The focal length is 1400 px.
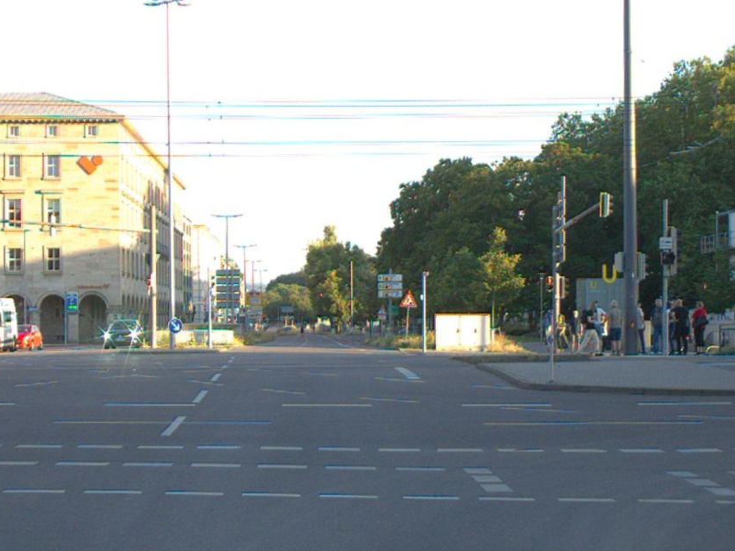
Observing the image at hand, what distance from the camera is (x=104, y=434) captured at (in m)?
17.7

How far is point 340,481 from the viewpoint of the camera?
13096 mm

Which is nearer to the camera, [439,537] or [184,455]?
[439,537]

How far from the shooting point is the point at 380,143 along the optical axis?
36.5 meters

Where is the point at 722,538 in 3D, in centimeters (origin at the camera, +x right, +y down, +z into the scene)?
(259, 183, 1026)

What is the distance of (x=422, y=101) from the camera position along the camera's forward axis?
3648 centimetres

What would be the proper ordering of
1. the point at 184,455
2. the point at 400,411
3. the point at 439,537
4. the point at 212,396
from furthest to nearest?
the point at 212,396, the point at 400,411, the point at 184,455, the point at 439,537

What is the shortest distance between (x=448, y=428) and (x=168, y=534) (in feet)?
29.7

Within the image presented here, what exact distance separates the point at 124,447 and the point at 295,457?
216cm

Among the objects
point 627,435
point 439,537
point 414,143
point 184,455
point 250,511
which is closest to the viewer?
point 439,537

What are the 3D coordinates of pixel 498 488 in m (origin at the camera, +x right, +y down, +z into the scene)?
(1.21, 1.86, 12.88)

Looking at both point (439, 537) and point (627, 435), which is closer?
point (439, 537)

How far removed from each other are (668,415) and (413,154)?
65.3 ft

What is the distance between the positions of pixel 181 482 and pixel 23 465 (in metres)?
2.33

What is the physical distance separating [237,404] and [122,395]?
3.26 m

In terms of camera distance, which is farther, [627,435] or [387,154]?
[387,154]

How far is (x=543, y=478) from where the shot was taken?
1354 cm

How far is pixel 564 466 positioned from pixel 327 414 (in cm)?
682

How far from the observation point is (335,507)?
11.5m

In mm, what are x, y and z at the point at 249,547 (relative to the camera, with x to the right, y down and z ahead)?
(-800, 1758, 9404)

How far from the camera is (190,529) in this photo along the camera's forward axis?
33.1 ft

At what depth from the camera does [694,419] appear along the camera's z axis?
19923 millimetres

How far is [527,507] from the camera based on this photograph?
11678mm
